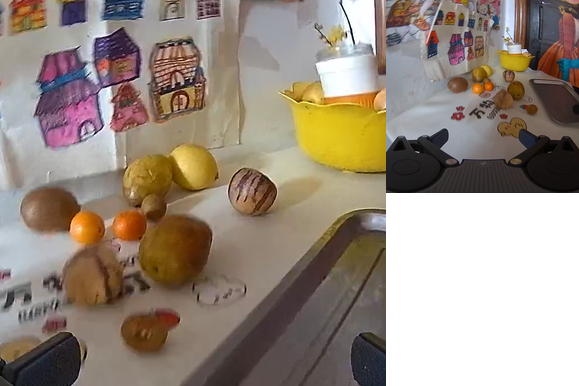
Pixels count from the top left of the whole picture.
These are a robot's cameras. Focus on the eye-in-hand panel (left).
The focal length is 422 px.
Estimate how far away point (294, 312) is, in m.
0.284
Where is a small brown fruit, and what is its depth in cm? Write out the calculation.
Pixel: (144, 332)
Endpoints: (120, 333), (168, 333)
Apparent size = 168 - 120 = 48 px
Real size ~ 3.0 cm
Distance from the camera = focal length * real size / apparent size = 422 * 3.0 / 48 = 26.4 cm
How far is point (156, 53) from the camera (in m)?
0.469
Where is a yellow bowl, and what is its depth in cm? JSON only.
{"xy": [356, 131], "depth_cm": 46.2}
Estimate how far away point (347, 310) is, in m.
0.280
